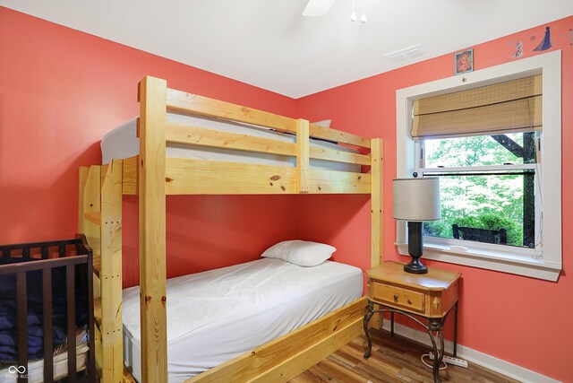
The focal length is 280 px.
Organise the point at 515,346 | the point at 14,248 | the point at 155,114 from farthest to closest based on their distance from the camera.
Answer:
the point at 515,346, the point at 14,248, the point at 155,114

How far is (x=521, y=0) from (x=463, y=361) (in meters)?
2.35

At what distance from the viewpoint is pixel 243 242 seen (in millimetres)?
2865

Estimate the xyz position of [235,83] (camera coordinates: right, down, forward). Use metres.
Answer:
(-0.50, -1.06, 2.80)

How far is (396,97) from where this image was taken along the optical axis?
249cm

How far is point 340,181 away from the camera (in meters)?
2.22

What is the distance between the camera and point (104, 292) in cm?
142

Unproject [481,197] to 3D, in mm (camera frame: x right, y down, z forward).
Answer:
(1528, 49, 2225)

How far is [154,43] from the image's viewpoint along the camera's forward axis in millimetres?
2107

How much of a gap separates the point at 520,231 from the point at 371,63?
1720 mm

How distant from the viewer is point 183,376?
4.60ft

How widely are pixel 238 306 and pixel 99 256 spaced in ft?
2.66

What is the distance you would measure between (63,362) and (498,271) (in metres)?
2.66

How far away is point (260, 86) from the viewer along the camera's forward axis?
299cm

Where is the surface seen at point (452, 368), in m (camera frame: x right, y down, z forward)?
(1.17, 1.25, 2.01)

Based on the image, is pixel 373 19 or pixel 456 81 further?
pixel 456 81

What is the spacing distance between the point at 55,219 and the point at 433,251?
276 cm

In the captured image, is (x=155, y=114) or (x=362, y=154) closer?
(x=155, y=114)

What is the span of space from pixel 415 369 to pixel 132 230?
2.29 m

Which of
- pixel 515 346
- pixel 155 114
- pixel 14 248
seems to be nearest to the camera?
pixel 155 114

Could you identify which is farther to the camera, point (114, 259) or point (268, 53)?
point (268, 53)

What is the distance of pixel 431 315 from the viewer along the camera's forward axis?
182 cm

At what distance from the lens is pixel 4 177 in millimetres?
1689
